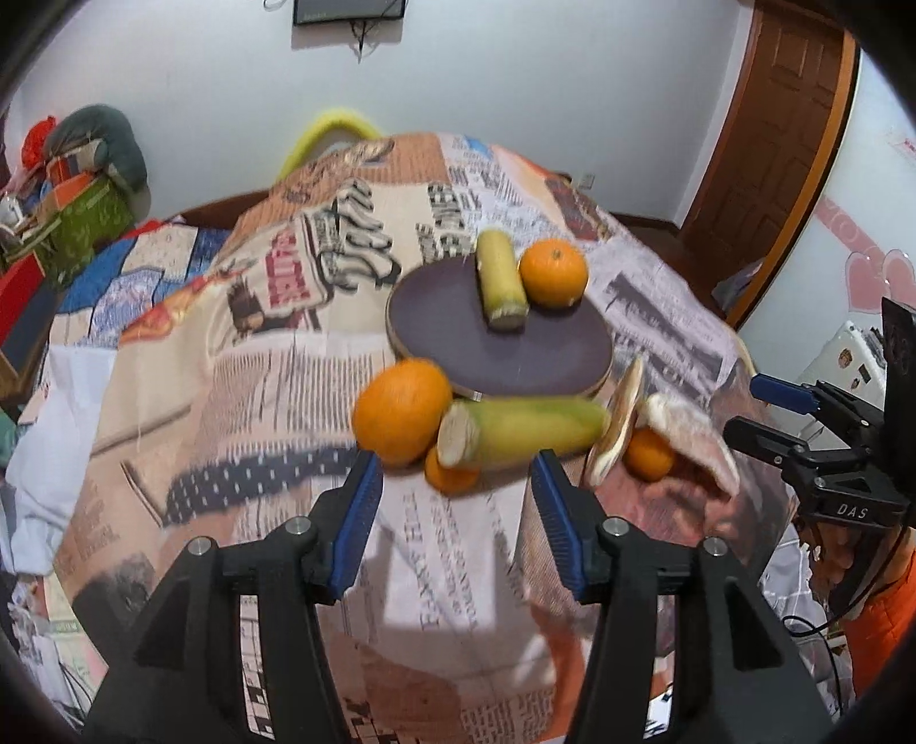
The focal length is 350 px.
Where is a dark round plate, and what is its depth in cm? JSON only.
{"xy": [434, 316], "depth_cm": 29.2}
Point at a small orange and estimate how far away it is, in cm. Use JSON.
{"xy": [551, 267], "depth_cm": 29.2}
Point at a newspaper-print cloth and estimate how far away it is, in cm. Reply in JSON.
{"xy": [459, 636], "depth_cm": 13.9}
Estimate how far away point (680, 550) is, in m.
0.063
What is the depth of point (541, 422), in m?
0.183
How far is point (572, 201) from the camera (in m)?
0.571
